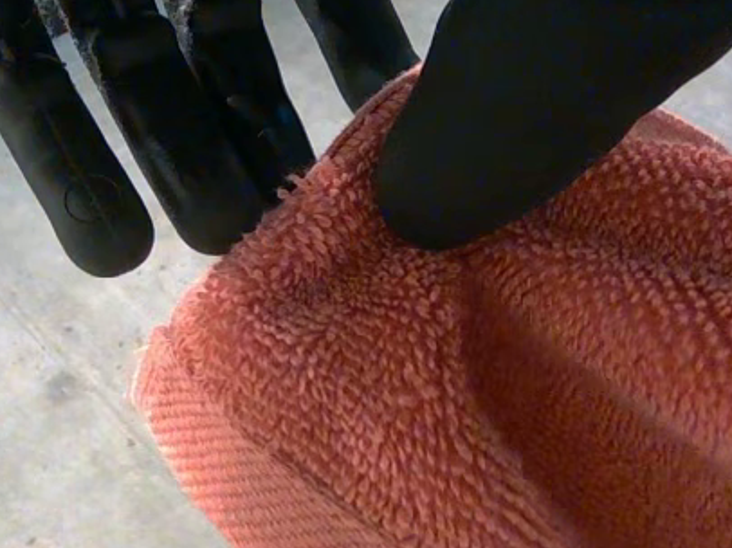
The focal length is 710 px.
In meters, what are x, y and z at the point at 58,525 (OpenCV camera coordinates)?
(-0.323, 0.266, 0.720)

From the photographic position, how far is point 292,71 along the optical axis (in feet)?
4.206

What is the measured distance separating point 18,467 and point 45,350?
0.159 meters

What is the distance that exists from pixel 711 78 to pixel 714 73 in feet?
0.066

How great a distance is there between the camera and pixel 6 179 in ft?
3.552

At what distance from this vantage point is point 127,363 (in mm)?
855

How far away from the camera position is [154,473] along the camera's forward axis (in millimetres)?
760

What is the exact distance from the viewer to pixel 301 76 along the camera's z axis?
1267 mm

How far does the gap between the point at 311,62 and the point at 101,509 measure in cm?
87.4

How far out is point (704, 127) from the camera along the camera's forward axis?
3.725ft

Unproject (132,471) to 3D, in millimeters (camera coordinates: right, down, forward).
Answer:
(-257, 218, 761)

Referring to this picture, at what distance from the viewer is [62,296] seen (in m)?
0.922

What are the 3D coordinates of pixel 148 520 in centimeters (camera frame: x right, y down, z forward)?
(-22.8, 25.8, 72.7)

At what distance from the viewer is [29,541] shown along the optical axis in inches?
27.89

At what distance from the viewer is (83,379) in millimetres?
839
